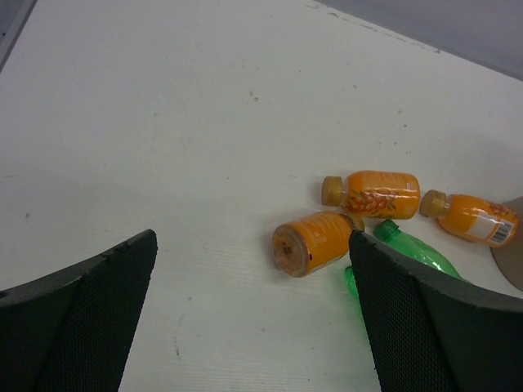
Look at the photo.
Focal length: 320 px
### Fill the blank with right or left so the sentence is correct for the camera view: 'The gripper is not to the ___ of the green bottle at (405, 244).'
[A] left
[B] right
B

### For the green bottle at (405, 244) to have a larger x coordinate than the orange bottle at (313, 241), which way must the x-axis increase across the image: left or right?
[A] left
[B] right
B

